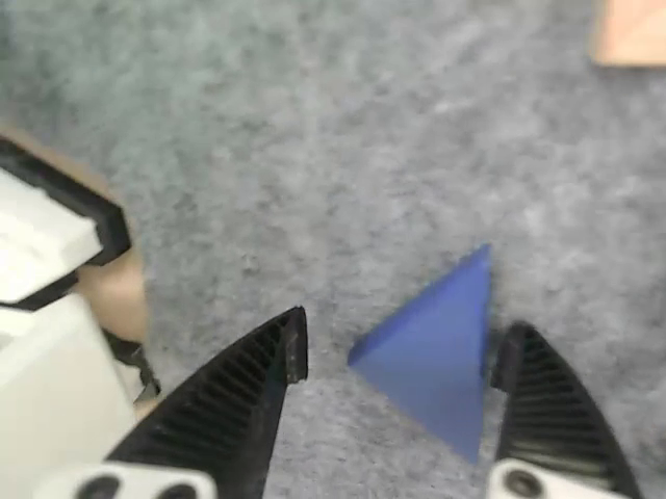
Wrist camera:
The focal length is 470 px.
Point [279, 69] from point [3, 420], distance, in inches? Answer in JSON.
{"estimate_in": 3.6}
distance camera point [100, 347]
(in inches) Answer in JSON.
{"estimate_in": 4.4}
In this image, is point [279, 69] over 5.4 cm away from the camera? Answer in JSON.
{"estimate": true}
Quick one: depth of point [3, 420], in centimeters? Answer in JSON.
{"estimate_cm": 9.5}
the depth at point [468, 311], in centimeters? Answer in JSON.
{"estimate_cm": 10.9}
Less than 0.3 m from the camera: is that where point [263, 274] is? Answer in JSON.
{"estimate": true}
